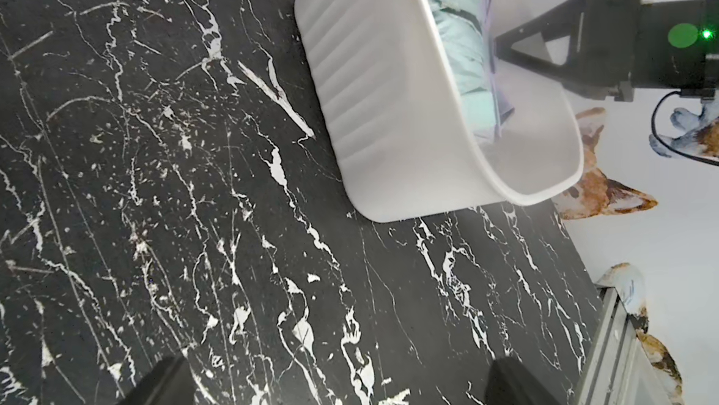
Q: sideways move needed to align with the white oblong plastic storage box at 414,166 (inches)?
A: 1.9 to the right
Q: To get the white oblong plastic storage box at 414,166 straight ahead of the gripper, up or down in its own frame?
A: down
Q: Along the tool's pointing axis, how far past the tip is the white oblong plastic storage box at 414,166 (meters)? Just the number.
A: 0.174
